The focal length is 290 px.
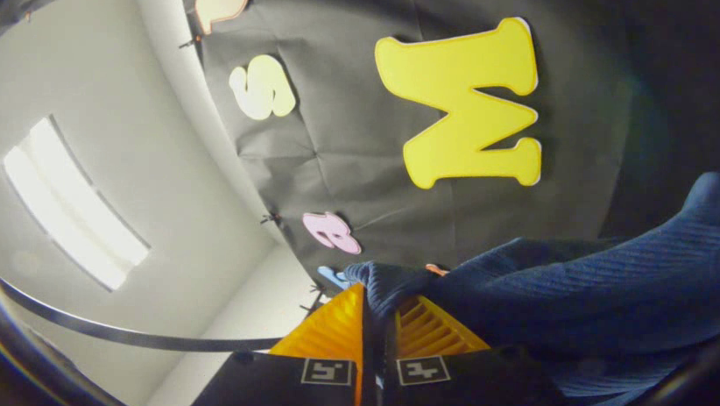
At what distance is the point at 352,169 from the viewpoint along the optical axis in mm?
705

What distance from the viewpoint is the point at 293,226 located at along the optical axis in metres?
1.070

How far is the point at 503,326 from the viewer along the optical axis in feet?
0.369

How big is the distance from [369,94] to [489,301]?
1.722 ft

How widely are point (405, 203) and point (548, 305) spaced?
56.9 centimetres

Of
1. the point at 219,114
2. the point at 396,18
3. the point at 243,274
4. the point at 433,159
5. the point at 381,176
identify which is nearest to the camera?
the point at 396,18

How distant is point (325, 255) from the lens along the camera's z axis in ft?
3.458

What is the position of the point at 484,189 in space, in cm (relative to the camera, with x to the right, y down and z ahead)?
(25.2, -2.5, 53.2)

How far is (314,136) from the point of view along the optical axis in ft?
2.351

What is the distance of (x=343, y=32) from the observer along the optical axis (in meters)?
0.474

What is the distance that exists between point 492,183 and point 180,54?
1.892m

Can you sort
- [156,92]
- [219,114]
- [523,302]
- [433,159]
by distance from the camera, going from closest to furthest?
[523,302], [433,159], [219,114], [156,92]

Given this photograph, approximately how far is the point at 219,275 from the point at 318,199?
5.600 feet

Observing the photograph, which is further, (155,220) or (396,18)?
(155,220)

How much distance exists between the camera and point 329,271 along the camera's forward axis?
43.93 inches

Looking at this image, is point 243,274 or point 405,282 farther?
point 243,274

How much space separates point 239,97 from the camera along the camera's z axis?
793 mm

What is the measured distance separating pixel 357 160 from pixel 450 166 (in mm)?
235

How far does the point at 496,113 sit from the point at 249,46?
26.68 inches

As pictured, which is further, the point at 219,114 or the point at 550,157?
the point at 219,114

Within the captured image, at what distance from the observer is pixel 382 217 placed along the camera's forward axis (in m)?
0.747

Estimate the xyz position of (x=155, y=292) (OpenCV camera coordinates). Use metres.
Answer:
(-1.463, 0.794, 1.543)

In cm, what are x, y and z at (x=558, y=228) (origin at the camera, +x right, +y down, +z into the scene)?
(41.3, 7.7, 48.8)
